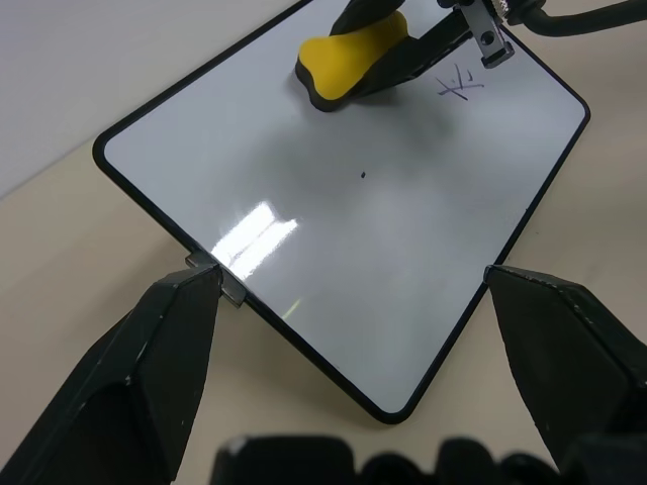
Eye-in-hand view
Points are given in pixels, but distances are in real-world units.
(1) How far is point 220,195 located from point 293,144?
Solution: 46 mm
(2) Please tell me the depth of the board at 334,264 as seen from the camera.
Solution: 192 mm
